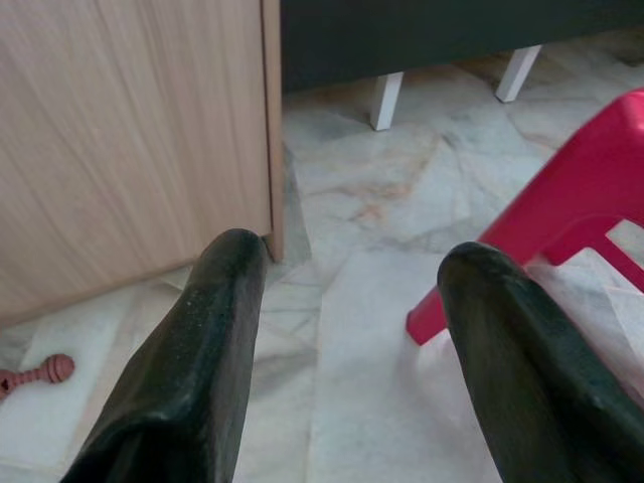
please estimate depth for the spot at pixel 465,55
0.791 metres

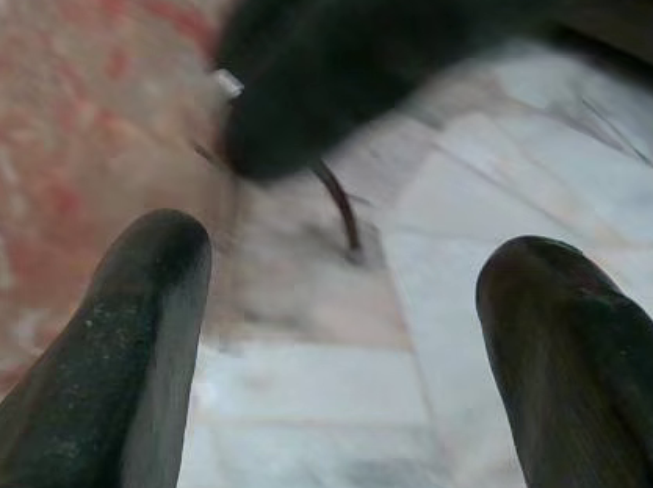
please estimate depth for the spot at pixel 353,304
0.943 metres

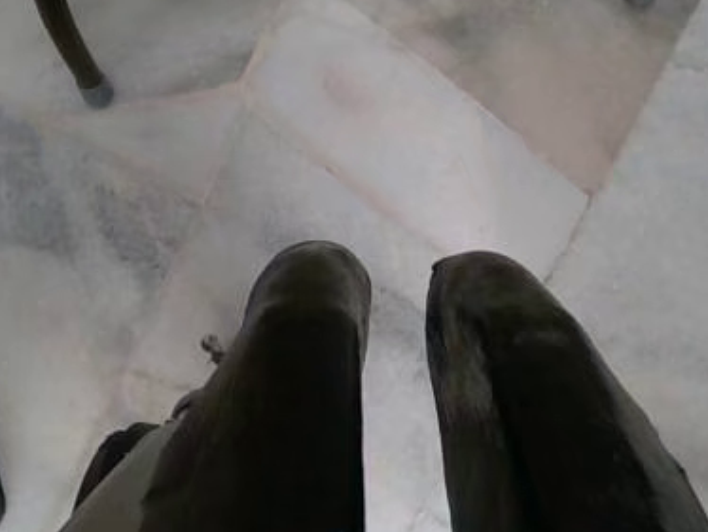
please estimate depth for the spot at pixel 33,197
0.623 metres

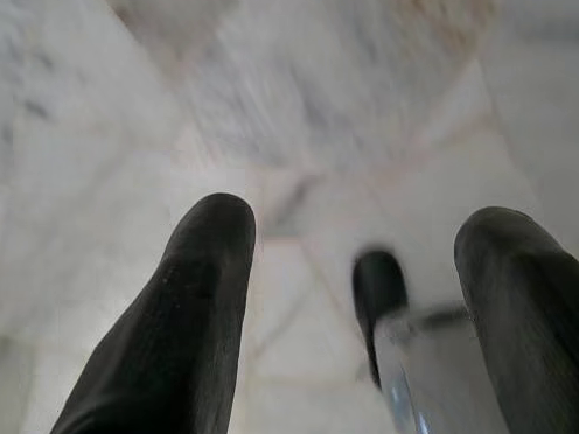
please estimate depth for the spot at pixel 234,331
0.093 metres

